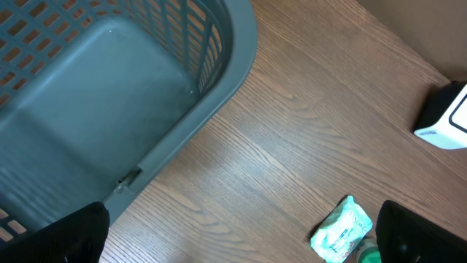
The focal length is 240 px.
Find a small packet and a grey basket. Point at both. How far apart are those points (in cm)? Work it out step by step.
Small packet: pixel (343, 230), depth ≈ 44.8 cm
Grey basket: pixel (124, 69), depth ≈ 43.6 cm
Difference across the image ≈ 51.0 cm
Depth difference = 44.8 - 43.6 = 1.2 cm
Total distance = sqrt(difference across the image^2 + depth difference^2) = sqrt(51.0^2 + 1.2^2) = 51.0 cm
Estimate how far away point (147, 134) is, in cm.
43.4
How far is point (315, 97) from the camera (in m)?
0.484
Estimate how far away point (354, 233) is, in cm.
45.1
